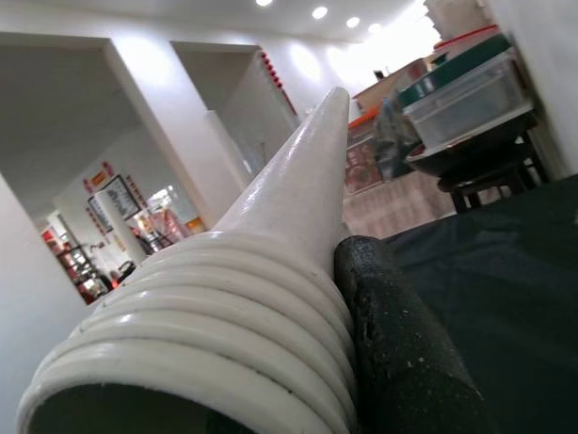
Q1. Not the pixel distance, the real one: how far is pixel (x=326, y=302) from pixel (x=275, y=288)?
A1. It's about 9 mm.

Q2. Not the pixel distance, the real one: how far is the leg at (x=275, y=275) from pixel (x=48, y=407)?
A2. It's about 51 mm.

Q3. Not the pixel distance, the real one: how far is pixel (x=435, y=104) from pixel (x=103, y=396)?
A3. It's about 1176 mm.

